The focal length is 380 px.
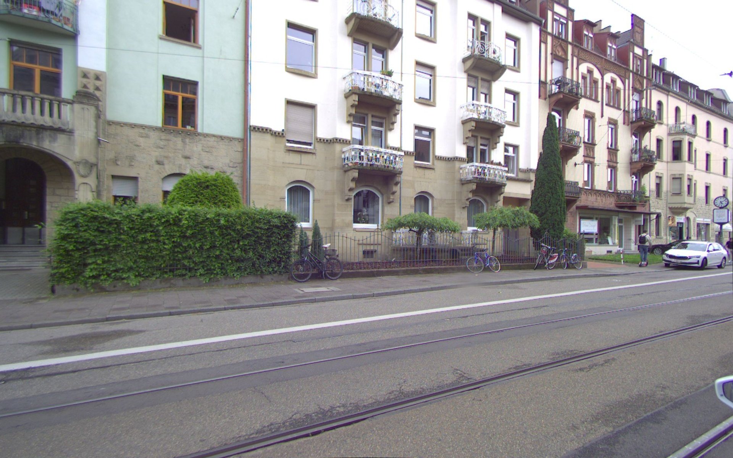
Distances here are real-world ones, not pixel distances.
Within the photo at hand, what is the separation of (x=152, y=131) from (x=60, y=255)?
24.4 feet

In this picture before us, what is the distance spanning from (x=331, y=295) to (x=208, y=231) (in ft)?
12.5

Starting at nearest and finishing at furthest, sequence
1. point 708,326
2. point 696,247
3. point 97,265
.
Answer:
point 708,326, point 97,265, point 696,247

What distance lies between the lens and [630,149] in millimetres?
33003

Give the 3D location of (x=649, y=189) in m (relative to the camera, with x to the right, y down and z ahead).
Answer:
(26.25, -3.83, 35.24)

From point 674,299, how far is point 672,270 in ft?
33.9

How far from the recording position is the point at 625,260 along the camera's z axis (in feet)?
73.4

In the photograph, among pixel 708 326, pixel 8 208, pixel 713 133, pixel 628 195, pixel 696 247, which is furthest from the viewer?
pixel 713 133

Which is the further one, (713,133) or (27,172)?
(713,133)

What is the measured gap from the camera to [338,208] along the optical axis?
1824cm

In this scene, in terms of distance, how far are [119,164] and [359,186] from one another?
10.2 metres

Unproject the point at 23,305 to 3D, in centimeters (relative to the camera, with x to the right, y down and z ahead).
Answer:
(-661, 136, 719)

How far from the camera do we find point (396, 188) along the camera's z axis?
19965 millimetres

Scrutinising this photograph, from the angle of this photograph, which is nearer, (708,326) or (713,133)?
(708,326)

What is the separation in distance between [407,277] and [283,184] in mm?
8486

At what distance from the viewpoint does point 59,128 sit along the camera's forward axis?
11.5m

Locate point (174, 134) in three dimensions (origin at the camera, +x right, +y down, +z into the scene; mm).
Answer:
(-7695, -3687, 14829)

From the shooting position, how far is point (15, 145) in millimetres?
12080

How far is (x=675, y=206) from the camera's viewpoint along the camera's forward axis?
36580 mm

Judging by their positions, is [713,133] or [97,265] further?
[713,133]

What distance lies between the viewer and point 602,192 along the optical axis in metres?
31.0

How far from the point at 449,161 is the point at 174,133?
1449 cm

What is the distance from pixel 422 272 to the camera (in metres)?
13.4
